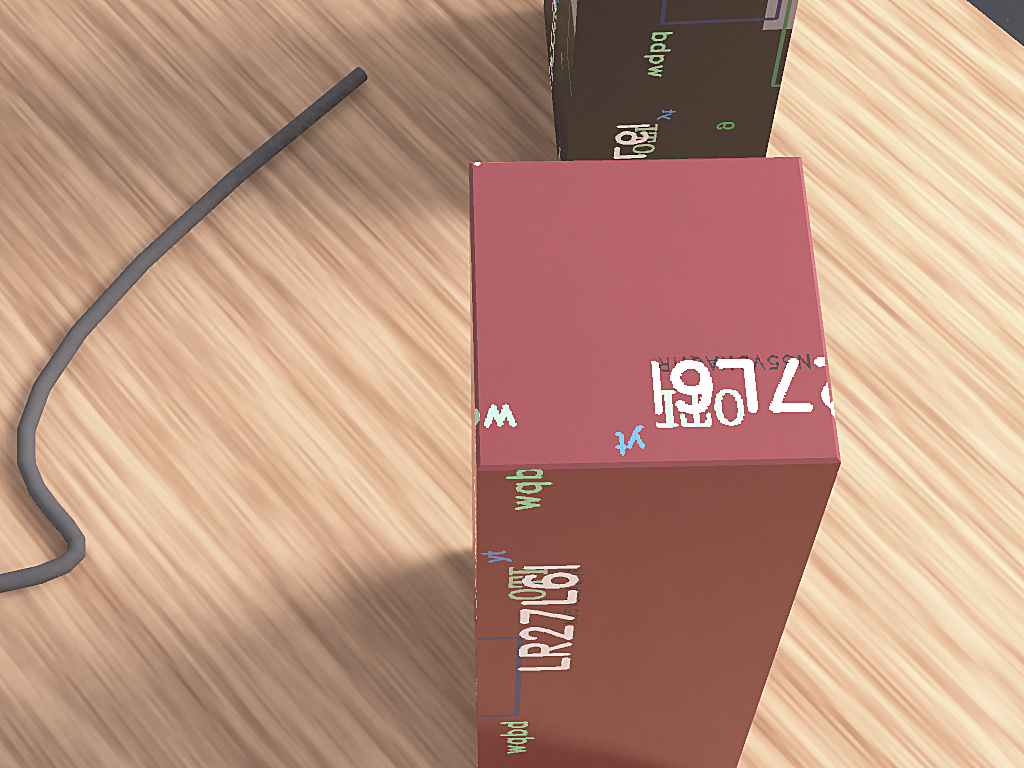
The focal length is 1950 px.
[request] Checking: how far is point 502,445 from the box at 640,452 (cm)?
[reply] That's roughly 2.7 centimeters.
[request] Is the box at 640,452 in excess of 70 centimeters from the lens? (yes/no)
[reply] No
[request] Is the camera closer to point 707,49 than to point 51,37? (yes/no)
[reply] Yes
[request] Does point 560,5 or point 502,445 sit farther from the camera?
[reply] That's point 560,5.
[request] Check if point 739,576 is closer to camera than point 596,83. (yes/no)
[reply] Yes
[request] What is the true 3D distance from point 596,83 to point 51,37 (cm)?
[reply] That's roughly 20.8 centimeters.
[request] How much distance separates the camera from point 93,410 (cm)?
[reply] 59.5 centimeters, roughly.
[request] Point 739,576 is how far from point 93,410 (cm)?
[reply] About 25.1 centimeters.
